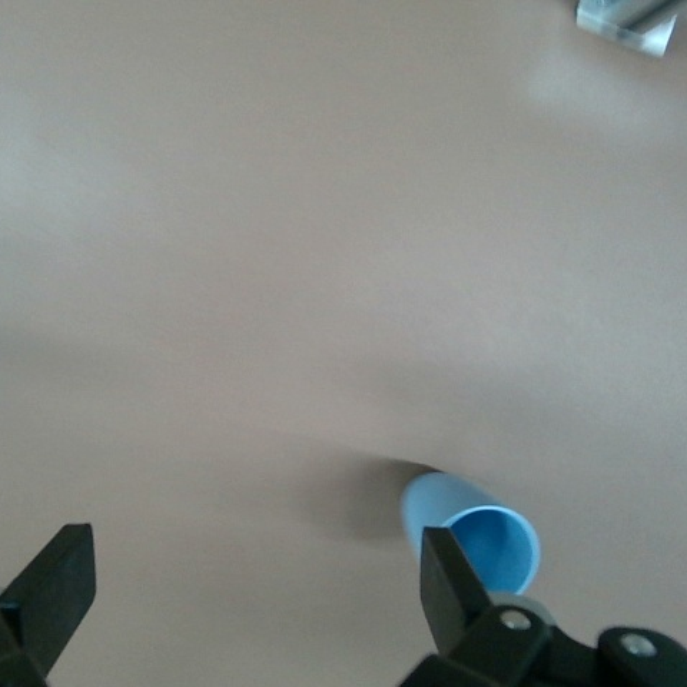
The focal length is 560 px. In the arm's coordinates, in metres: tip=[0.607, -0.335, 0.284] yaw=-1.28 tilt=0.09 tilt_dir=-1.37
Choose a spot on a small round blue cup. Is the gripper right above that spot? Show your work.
Small round blue cup: pixel (498, 540)
Going straight down, the gripper lands at: (249, 394)
Offset right in the picture ~ 0.180 m
Offset up in the picture ~ -0.106 m
Picture right, in the arm's axes = (cos(yaw), sin(yaw)) = (cos(-1.28), sin(-1.28)) = (0.287, -0.958)
Picture up, in the arm's axes = (-sin(yaw), cos(yaw)) = (0.958, 0.287)
Move = offset right * picture right + offset up * picture up = 0.180 * (0.287, -0.958) + (-0.106) * (0.958, 0.287) = (-0.050, -0.203) m
Target = tip + move = (0.607, -0.335) + (-0.050, -0.203) = (0.557, -0.538) m
Length of the move = sqrt((-0.050)**2 + (-0.203)**2) = 0.209 m
Lined up (within 0.02 m)? 0.209 >= 0.02, so no
